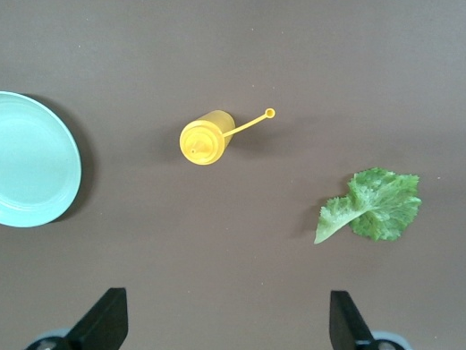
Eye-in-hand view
Question: How far past the fingertips, in the pointing direction, is the leaf?
Answer: about 33.3 cm

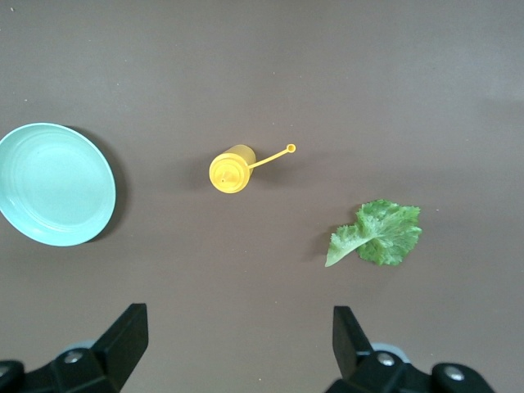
Question: How far past the fingertips, in the pointing direction, is the leaf?
Answer: about 34.0 cm

